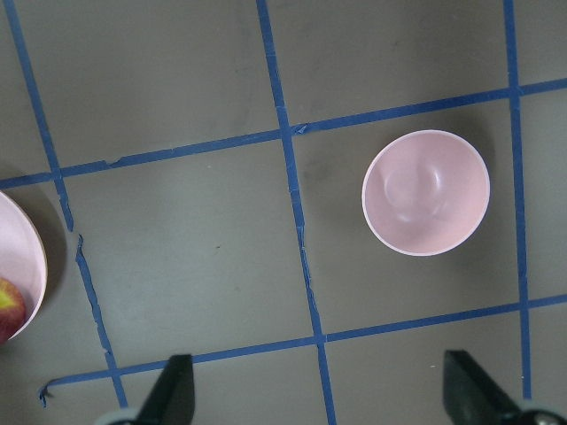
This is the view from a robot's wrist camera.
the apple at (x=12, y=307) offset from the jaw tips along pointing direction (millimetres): 255
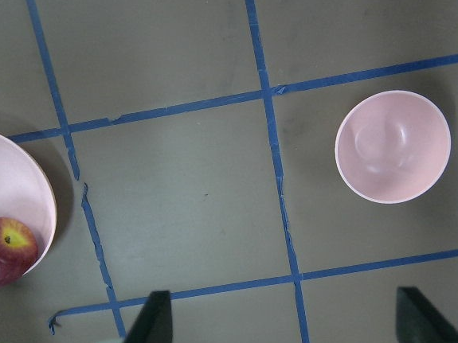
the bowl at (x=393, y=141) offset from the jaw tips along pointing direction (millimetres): 277
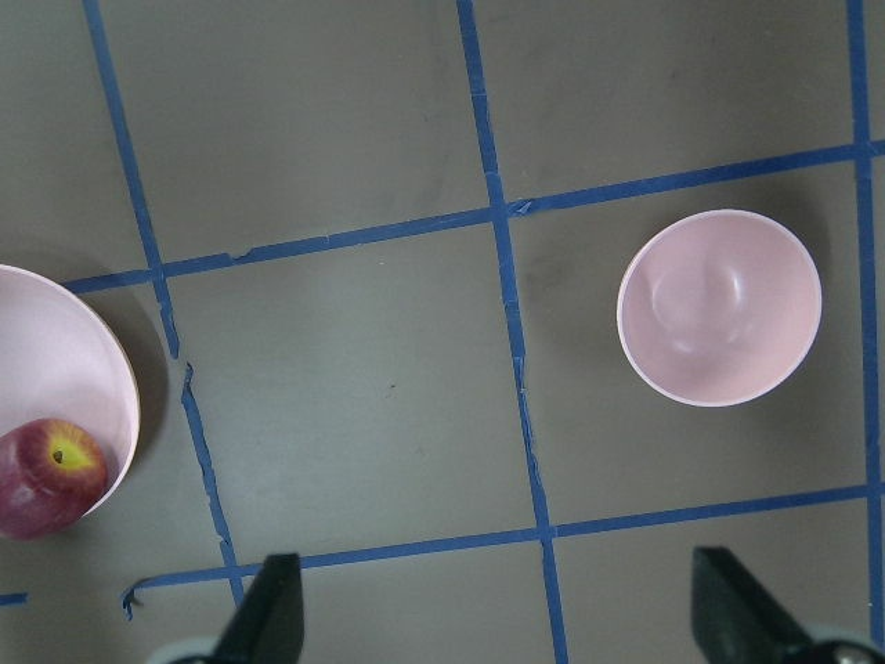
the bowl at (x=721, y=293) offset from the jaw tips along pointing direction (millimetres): 275
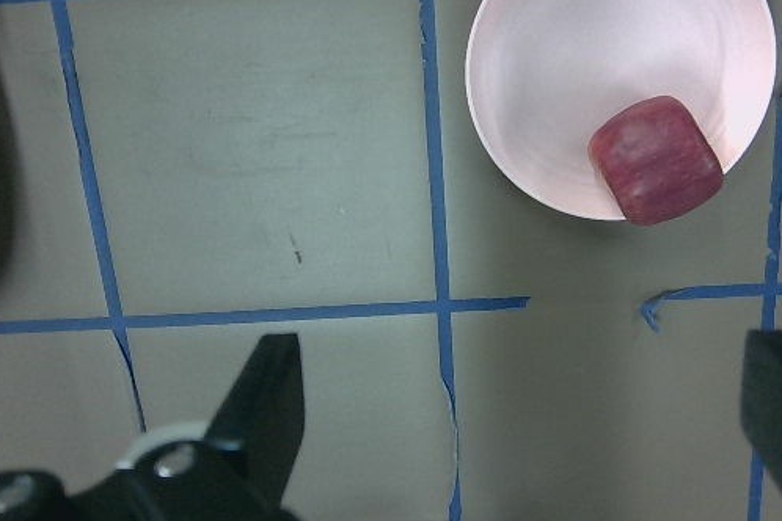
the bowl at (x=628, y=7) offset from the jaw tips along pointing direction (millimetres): 342
